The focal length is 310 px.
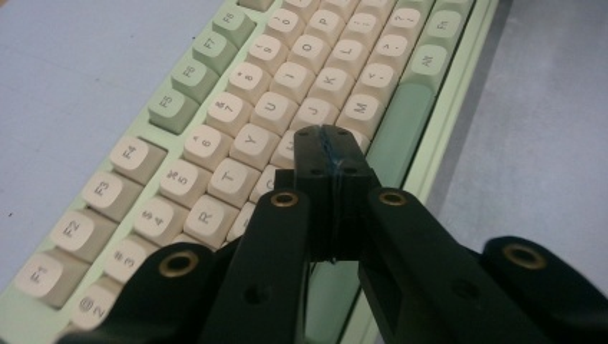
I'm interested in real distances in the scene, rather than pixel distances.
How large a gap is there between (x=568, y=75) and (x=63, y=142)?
29.4 centimetres

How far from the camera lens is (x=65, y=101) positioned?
21.2 centimetres

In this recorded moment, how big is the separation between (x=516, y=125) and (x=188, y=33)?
0.21 metres

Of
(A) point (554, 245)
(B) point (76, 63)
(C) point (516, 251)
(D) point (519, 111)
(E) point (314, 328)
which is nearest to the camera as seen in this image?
(C) point (516, 251)

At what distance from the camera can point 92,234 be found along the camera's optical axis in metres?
0.12

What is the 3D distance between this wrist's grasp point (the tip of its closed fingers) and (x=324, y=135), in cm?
0.9

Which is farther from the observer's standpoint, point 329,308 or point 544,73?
point 544,73

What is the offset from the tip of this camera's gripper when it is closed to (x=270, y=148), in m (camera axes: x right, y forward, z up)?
(-0.020, 0.029, 0.006)

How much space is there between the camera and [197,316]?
0.177 feet

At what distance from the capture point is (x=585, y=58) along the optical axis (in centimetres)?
16.3

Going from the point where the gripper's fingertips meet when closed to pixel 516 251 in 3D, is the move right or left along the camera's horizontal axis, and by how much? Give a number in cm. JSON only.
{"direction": "right", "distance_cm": 3.9}

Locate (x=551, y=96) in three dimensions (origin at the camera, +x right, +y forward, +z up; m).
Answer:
(0.125, 0.157, 0.039)

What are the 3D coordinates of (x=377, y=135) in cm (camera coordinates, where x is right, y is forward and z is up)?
(3.1, 13.3, 1.6)

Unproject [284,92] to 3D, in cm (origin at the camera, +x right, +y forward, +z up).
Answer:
(-0.9, 14.7, 3.8)

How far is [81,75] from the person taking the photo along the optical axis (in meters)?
0.22

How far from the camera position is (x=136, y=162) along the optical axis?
13.4 cm

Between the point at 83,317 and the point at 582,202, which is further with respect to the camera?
the point at 582,202

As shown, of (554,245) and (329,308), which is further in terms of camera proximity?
(554,245)

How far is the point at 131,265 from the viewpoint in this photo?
119mm

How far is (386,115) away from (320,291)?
0.259ft

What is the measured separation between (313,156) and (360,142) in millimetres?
41

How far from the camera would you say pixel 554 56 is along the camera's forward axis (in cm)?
16.6

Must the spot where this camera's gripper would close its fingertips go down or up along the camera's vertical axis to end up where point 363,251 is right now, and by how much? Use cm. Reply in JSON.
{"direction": "down", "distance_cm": 2.7}

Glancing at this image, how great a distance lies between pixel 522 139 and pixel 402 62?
2.75 inches

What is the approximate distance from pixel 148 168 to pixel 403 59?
0.419ft

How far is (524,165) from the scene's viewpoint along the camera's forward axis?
0.14 m

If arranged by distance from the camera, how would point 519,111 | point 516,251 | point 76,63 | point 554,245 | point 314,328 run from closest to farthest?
point 516,251, point 314,328, point 554,245, point 519,111, point 76,63
